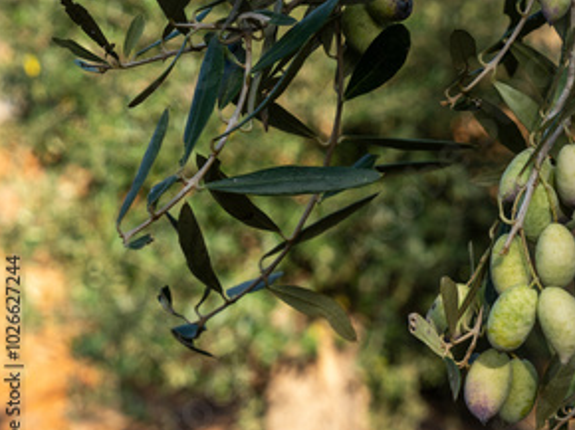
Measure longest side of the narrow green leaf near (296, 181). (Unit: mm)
61 mm

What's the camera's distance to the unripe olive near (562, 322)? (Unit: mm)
447 mm

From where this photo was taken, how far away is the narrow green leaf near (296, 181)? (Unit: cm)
49 cm

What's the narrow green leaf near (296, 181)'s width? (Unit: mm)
10 mm

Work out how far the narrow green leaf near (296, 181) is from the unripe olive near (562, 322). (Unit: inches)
4 in

